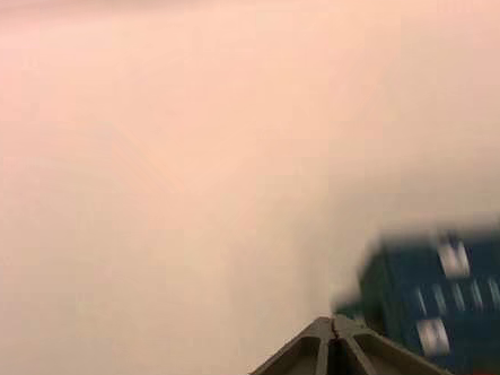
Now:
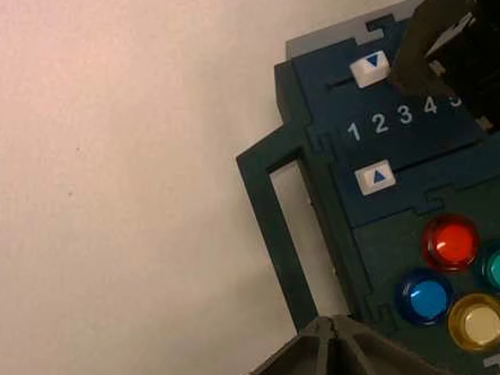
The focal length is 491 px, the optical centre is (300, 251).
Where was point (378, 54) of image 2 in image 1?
[445, 252]
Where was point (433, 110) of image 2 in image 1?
[477, 290]
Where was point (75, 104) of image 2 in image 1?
[212, 243]
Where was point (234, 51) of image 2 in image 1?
[333, 231]
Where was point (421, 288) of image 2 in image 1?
out of view
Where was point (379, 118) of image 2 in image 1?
[441, 293]
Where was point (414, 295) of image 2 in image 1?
out of view
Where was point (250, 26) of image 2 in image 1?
[348, 217]
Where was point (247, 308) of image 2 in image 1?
out of view
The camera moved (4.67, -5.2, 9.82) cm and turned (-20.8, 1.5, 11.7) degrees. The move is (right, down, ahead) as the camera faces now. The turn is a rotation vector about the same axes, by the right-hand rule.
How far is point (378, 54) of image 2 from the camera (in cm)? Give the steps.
Match in image 1: (445, 252)
Lens distortion: small
Without the rotation = (445, 252) rotated by (20.8, -1.5, -11.7) degrees = (420, 36)
Shift in x = 420 - 378 = 42 px
Pixels from centre = 420 - 300 = 120 px
Depth = (focal length * move right - pixels from centre * move ahead) / shift = (491 * 4.67 - 120 * 9.82) / 42 = (2292.97 - 1178.4) / 42 = 1114.57 / 42 = 26.5 cm
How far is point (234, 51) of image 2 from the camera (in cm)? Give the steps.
Match in image 1: (333, 231)
Lens distortion: small
Without the rotation = (333, 231) rotated by (20.8, -1.5, -11.7) degrees = (298, 37)
Shift in x = 298 - 234 = 64 px
Pixels from centre = 298 - 300 = -2 px
Depth = (focal length * move right - pixels from centre * move ahead) / shift = (491 * 4.67 - (-2) * 9.82) / 64 = (2292.97 - (-19.64)) / 64 = 2312.61 / 64 = 36.1 cm
